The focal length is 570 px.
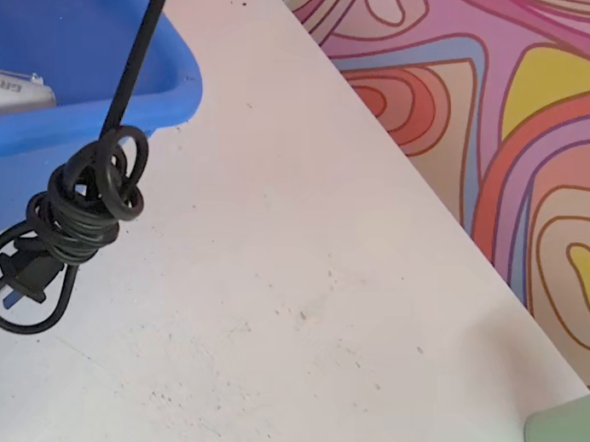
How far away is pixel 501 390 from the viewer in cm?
58.9

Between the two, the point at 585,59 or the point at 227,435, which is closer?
the point at 227,435

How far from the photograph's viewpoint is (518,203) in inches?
29.99

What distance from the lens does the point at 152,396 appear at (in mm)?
340

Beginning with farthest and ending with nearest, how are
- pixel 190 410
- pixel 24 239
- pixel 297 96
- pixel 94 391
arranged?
pixel 297 96 → pixel 190 410 → pixel 94 391 → pixel 24 239

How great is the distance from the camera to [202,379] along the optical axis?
37.3cm

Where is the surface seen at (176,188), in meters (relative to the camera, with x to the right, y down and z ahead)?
(-0.098, -0.025, 0.464)

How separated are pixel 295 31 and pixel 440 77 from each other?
0.579ft

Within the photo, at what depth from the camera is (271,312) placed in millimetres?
453

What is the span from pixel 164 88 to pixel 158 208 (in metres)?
0.133

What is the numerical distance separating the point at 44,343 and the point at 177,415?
9.3cm

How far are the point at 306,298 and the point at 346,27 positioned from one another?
45.8 centimetres

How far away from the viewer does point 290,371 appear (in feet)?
1.409

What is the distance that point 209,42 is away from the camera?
2.067 ft

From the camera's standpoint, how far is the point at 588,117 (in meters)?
0.713

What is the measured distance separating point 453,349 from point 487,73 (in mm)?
322

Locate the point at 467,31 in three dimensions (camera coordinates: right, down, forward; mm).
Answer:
(176, -195, 759)

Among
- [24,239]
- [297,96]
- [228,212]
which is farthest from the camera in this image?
[297,96]

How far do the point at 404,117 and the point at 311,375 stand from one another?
0.450 meters

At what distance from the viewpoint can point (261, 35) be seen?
2.329 ft

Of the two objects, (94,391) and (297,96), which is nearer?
(94,391)

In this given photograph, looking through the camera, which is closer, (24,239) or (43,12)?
(24,239)

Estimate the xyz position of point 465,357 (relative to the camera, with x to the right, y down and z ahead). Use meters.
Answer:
(0.143, 0.119, 0.585)
